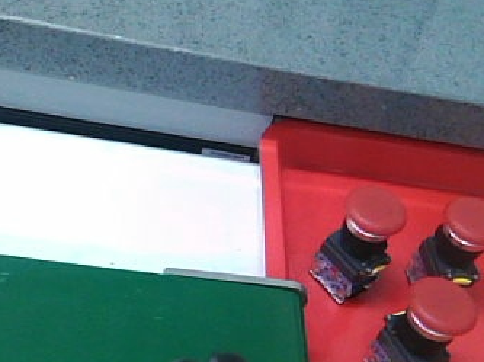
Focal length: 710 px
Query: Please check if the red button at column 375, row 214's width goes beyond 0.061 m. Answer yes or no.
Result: No
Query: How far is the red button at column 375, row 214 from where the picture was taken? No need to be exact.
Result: About 0.43 m
